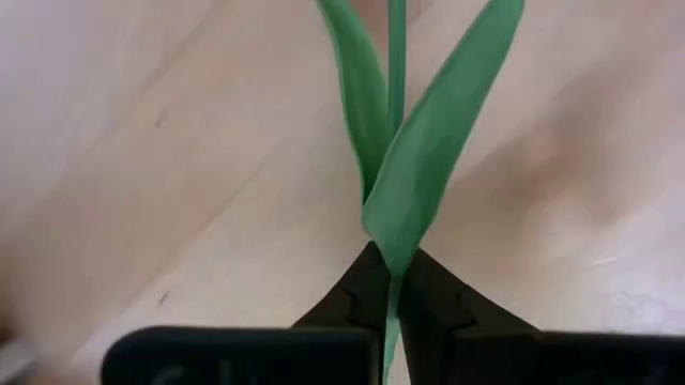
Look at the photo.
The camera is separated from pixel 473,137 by 0.111 meters.
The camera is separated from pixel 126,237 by 0.118 meters.
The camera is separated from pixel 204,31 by 0.107 meters.
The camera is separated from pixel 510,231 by 0.116 meters.
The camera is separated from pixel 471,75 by 0.106 meters.
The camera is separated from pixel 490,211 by 0.114 meters.
